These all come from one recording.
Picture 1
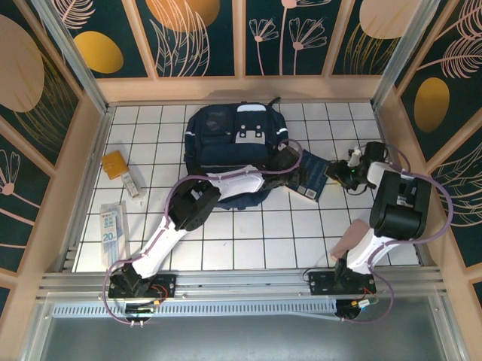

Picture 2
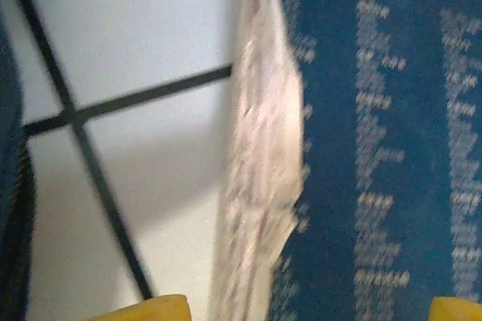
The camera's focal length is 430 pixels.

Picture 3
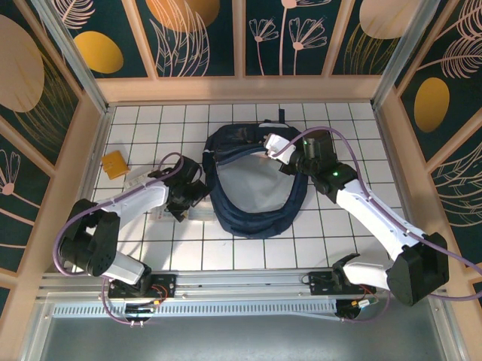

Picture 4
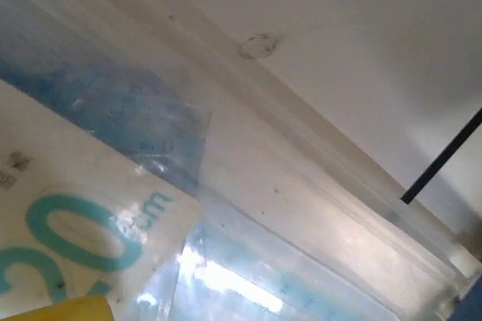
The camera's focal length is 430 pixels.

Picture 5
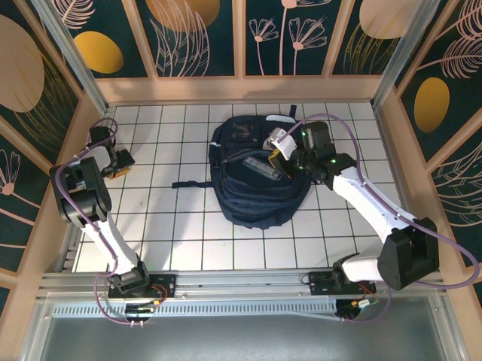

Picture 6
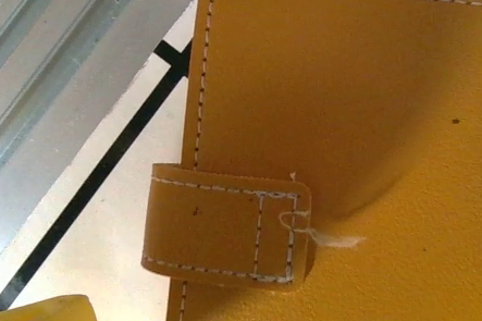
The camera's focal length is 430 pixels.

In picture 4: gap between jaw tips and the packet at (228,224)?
Around 1.4 in to the packet at (228,224).
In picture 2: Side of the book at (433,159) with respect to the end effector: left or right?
From what I can see, right.
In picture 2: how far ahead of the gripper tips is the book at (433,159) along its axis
Still 2.0 in.
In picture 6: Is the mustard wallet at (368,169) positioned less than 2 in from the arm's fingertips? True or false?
true
